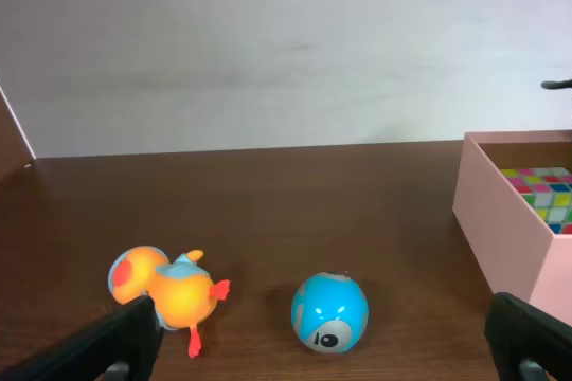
From the camera's perspective, should a hand pushing the orange toy sideways toward the gripper start on its right or left side? left
Suppose the image is a map with north at the bottom. Is the cube seen at (554, 194) north of the orange toy? no
Reading the objects left to right like words in a sentence, does the ball come after or before the orange toy? after
If a printed copy of the photo were rotated by 180 degrees twice, where would the cube seen at (554, 194) be, left or right? right
In the camera image, which way should you not move to go from the ball toward the cube seen at (554, 194), left or right? left
With y measured upward from the image's bottom edge, is the y of the cube seen at (554, 194) less than the y of the orange toy? no
